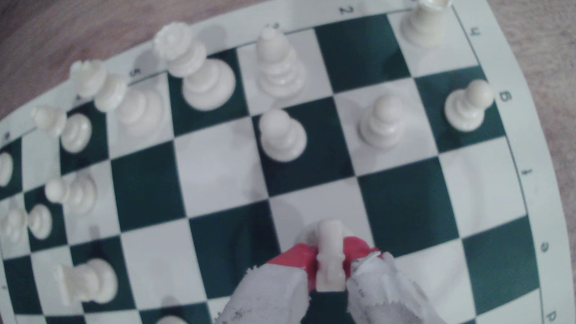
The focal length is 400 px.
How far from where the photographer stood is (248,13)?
18.6 centimetres

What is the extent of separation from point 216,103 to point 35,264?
14.3 cm

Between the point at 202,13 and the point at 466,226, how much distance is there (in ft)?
0.543

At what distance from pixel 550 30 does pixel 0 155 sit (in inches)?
13.41

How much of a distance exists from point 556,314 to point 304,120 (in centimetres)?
15.8

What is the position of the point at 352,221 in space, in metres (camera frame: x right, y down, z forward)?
(0.026, 0.024, 0.158)

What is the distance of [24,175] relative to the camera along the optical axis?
7.28 inches

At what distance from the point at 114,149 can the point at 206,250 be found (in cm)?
6.9

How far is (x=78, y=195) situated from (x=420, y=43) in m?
0.178

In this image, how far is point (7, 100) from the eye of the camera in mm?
202

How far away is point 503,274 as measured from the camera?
0.144 meters

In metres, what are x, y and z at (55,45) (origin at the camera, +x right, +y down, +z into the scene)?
(-0.156, -0.079, 0.204)

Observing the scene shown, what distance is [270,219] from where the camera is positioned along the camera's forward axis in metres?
0.162

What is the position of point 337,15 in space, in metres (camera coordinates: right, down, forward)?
(0.023, -0.072, 0.179)

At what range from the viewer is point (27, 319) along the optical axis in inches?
6.55

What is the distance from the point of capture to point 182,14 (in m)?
0.192

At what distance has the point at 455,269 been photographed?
148 millimetres

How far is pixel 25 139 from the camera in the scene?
7.48 inches
